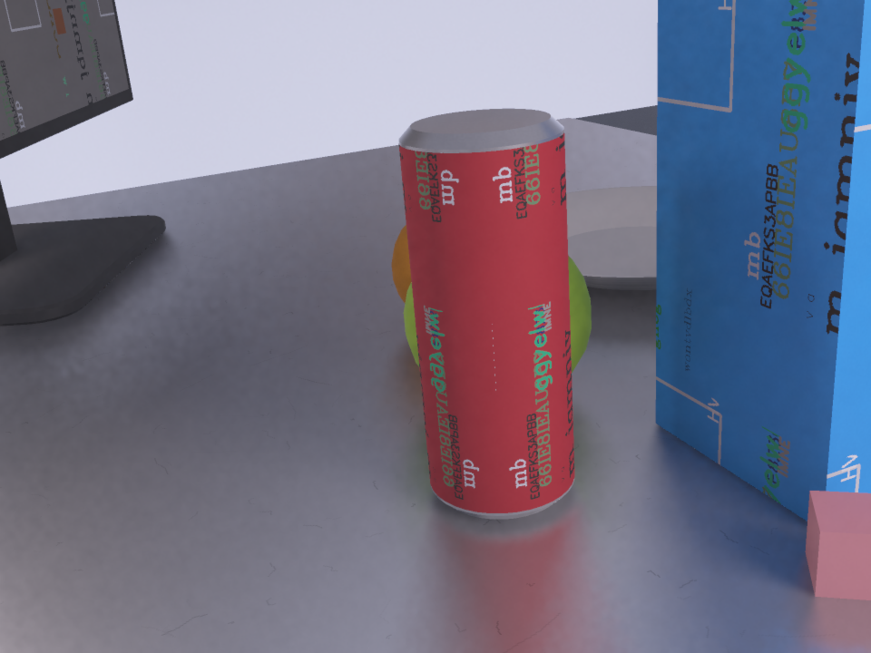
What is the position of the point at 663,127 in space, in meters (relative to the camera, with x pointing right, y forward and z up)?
(0.081, 0.340, 0.071)

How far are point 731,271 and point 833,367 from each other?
0.165 feet

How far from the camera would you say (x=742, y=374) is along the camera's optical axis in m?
0.33

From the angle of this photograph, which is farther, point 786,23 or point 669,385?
point 669,385

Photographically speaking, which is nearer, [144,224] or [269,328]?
[269,328]

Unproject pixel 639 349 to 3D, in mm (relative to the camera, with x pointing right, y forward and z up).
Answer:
(98, 460, -11)

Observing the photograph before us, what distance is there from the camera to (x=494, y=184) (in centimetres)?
28.5

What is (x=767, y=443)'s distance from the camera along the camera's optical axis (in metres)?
0.33

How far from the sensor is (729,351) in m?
0.33

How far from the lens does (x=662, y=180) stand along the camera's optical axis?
348 mm

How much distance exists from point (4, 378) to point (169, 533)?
201 mm

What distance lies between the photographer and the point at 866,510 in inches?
11.04

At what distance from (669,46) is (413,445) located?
0.590 feet

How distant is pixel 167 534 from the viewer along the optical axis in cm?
33.9

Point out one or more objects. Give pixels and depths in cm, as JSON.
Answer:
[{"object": "can", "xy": [492, 307], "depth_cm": 29.9}]

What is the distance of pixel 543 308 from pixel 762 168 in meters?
0.08

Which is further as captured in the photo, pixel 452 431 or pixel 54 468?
pixel 54 468

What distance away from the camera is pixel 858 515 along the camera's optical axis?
27.8 cm
